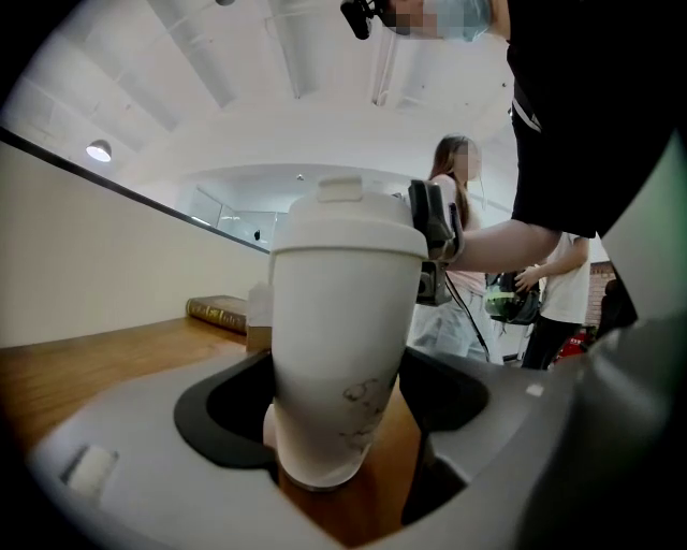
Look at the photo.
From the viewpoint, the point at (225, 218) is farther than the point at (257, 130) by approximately 1.65 metres.
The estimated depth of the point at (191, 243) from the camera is 0.35 metres.
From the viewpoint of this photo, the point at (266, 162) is 1.66 metres away.
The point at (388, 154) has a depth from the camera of 1.65 metres.
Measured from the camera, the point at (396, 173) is 1.62 metres away.
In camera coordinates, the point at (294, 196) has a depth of 3.56 metres.
